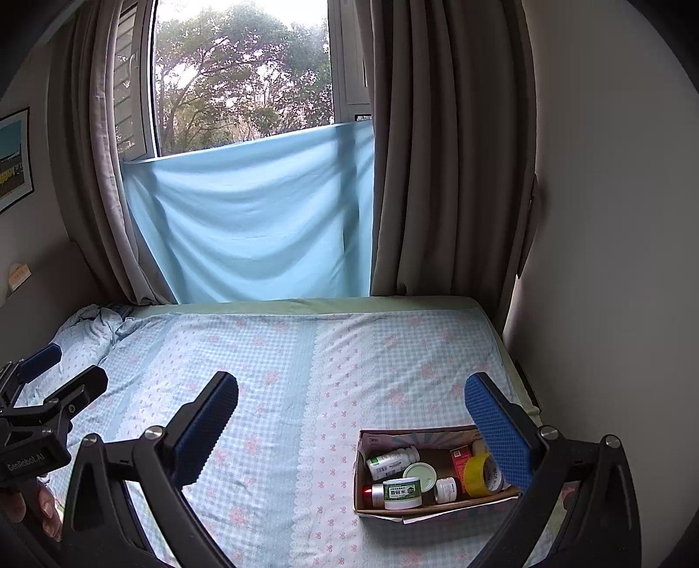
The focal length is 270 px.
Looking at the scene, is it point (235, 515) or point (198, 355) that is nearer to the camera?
point (235, 515)

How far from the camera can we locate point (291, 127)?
87.4 cm

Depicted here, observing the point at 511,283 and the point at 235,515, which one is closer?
the point at 235,515

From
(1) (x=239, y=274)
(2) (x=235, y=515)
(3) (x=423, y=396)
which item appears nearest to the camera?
(2) (x=235, y=515)

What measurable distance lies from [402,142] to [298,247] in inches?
24.75

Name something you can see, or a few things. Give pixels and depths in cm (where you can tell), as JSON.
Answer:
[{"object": "small cardboard box", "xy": [441, 509], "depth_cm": 33.2}, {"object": "red carton", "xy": [460, 462], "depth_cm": 44.3}, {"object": "green-labelled jar", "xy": [403, 494], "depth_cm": 36.5}, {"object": "wall", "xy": [612, 262]}, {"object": "yellow tape roll", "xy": [479, 474], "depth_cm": 37.9}]

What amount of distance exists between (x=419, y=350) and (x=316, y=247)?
0.631 m

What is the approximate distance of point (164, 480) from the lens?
0.046 m

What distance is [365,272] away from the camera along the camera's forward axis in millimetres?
1209

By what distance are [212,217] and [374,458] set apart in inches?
43.86

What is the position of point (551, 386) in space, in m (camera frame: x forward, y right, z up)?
(0.650, 0.651, -0.285)

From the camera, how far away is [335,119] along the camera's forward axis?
2.776 feet

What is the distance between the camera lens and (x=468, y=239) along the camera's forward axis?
89.3 centimetres

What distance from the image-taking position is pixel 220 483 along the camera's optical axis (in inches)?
18.03

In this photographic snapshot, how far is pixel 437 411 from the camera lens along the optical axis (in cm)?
59.6

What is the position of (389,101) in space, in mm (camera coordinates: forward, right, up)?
(633, 116, 587)

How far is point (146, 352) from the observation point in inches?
31.27

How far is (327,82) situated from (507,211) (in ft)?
2.665
